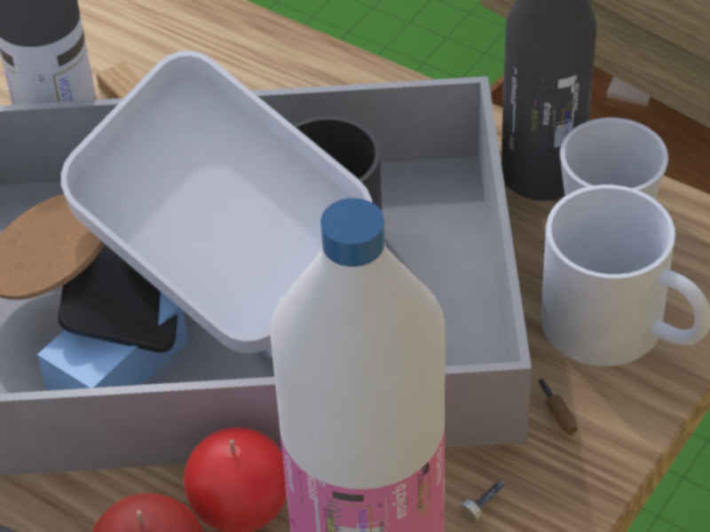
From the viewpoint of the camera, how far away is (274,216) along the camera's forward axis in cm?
117.7

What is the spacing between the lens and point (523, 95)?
4.051ft

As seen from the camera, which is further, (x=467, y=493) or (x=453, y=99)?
(x=453, y=99)

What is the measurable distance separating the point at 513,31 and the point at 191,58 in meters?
0.212

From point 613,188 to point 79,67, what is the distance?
0.384 m

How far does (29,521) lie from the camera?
3.722 ft

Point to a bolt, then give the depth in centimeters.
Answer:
(475,507), 111.4 centimeters

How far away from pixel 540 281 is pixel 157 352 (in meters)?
0.267

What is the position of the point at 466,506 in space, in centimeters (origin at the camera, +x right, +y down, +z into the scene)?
(6.7, 14.6, 111.4)

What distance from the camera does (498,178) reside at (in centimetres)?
121.3

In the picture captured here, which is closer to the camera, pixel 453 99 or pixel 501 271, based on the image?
pixel 501 271

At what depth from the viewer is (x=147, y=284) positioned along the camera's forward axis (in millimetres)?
1202

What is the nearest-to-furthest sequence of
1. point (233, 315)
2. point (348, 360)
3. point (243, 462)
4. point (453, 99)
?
point (348, 360) → point (243, 462) → point (233, 315) → point (453, 99)

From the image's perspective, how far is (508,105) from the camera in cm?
125.7

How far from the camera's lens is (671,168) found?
225.8 centimetres

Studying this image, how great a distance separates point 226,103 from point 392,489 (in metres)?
0.340

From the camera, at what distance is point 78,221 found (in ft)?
3.948

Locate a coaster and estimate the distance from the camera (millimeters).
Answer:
(44, 250), 1196 millimeters

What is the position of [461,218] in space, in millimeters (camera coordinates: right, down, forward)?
(74, -33, 1289)
